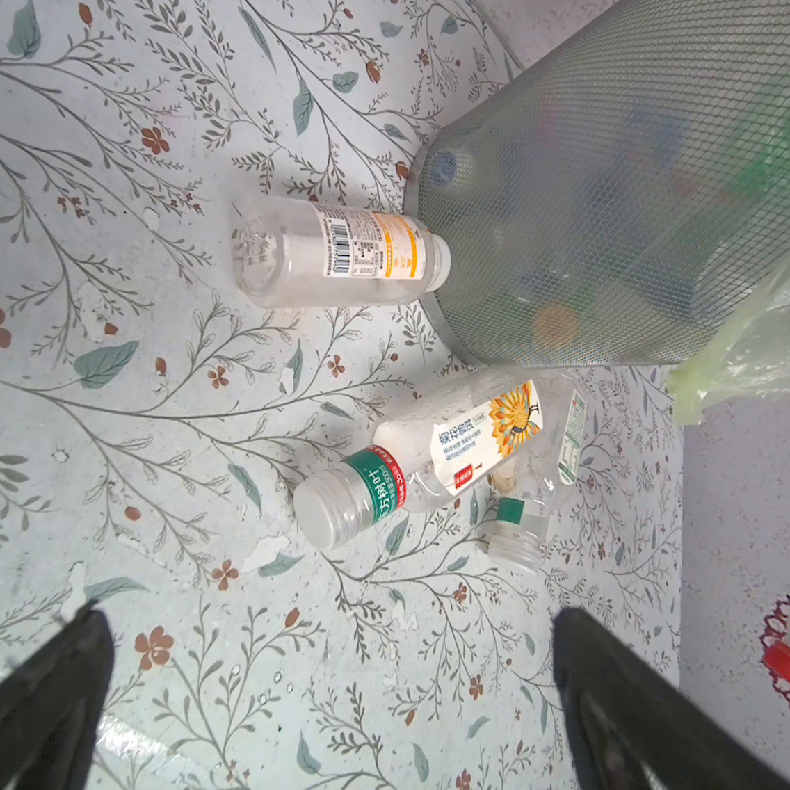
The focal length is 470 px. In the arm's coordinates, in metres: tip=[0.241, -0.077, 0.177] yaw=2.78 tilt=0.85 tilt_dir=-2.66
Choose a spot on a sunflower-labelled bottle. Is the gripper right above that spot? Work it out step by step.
Sunflower-labelled bottle: at (440, 440)
Where the gripper would land: (121, 520)
Error right in the image ≈ 0.172 m
Error up in the image ≈ 0.035 m
Image right, in the arm's axes = (cos(yaw), sin(yaw)) = (cos(2.78), sin(2.78)) = (-0.935, 0.354)
Image up, in the arm's axes = (-sin(yaw), cos(yaw)) = (-0.354, -0.935)
Move = error right × image right + error up × image up = 0.172 × (-0.935, 0.354) + 0.035 × (-0.354, -0.935) = (-0.173, 0.028) m
Target = tip + move = (0.241, -0.077) + (-0.173, 0.028) = (0.068, -0.049) m
Distance to move = √((-0.173)² + 0.028²) = 0.175 m
Lined up (within 0.02 m)? 0.175 ≥ 0.02, so no
